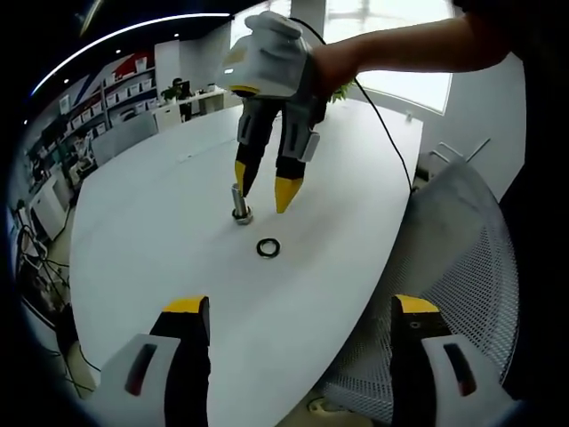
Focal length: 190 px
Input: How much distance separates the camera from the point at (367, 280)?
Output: 0.227 metres
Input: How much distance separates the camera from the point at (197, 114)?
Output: 2.400 metres
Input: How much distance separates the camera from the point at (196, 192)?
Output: 0.356 metres
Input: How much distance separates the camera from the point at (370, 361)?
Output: 0.142 metres
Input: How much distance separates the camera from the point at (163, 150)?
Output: 0.555 metres
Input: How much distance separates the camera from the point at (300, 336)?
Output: 0.174 metres
